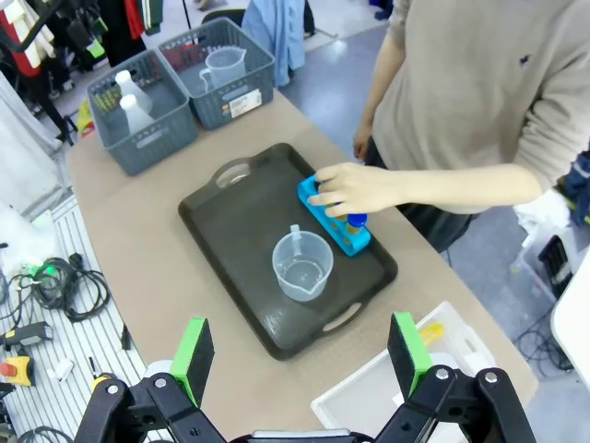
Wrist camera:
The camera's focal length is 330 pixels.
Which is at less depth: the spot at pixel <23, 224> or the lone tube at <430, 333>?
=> The lone tube at <430, 333>.
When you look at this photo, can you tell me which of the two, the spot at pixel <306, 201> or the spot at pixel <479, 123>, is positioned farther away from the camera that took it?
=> The spot at pixel <306, 201>.
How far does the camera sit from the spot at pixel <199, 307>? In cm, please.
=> Around 61.2cm.
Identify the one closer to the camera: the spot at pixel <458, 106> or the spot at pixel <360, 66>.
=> The spot at pixel <458, 106>.
